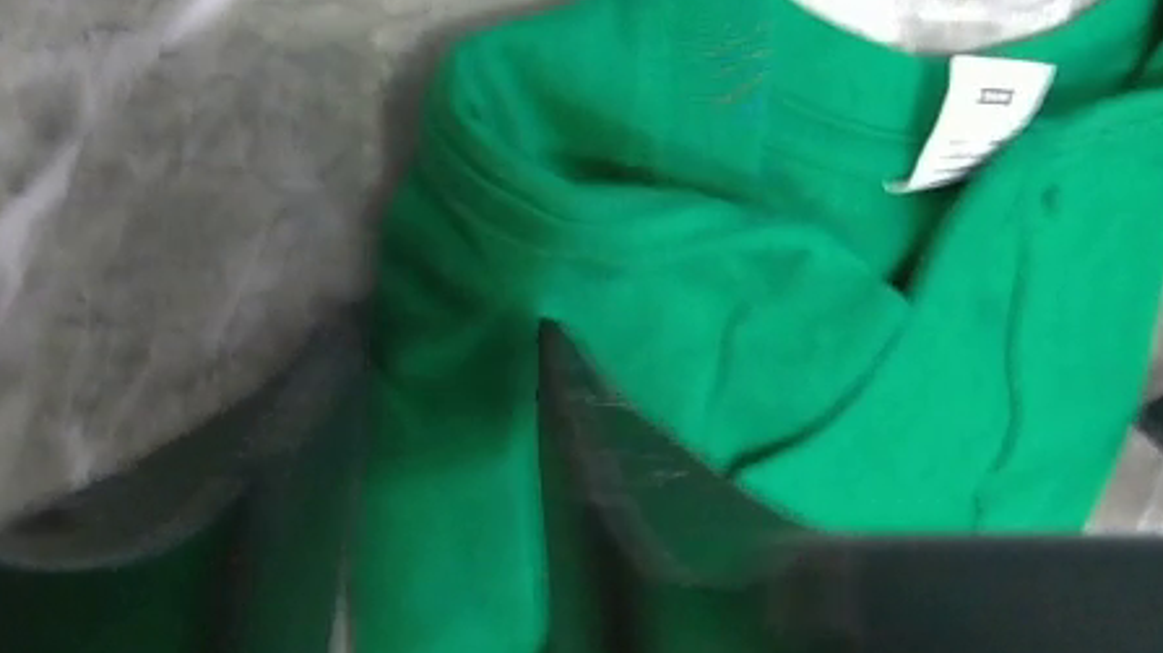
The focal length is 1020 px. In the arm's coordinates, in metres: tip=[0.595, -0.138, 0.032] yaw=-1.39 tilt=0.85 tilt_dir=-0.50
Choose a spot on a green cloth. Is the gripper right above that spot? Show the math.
Green cloth: at (656, 162)
Where the gripper would land: (436, 329)
Gap right in the picture: about 0.038 m
Gap up in the picture: about 0.021 m
Picture right, in the arm's axes = (cos(yaw), sin(yaw)) = (cos(-1.39), sin(-1.39)) = (0.180, -0.984)
Picture up, in the arm's axes = (-sin(yaw), cos(yaw)) = (0.984, 0.180)
Move = gap right * picture right + gap up * picture up = 0.038 * (0.180, -0.984) + 0.021 * (0.984, 0.180) = (0.028, -0.034) m
Goal = tip + move = (0.595, -0.138) + (0.028, -0.034) = (0.623, -0.172) m
Length of the move = sqrt(0.028^2 + (-0.034)^2) = 0.044 m
Lined up (within 0.02 m)? 0.044 >= 0.02, so no
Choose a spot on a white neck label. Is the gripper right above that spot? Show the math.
White neck label: at (997, 92)
Where the gripper would land: (436, 329)
Gap right in the picture: about 0.134 m
Gap up in the picture: about 0.026 m
Picture right, in the arm's axes = (cos(yaw), sin(yaw)) = (cos(-1.39), sin(-1.39)) = (0.180, -0.984)
Picture up, in the arm's axes = (-sin(yaw), cos(yaw)) = (0.984, 0.180)
Move = gap right * picture right + gap up * picture up = 0.134 * (0.180, -0.984) + 0.026 * (0.984, 0.180) = (0.050, -0.127) m
Goal = tip + move = (0.595, -0.138) + (0.050, -0.127) = (0.645, -0.265) m
Length of the move = sqrt(0.050^2 + (-0.127)^2) = 0.136 m
Lined up (within 0.02 m)? 0.136 >= 0.02, so no
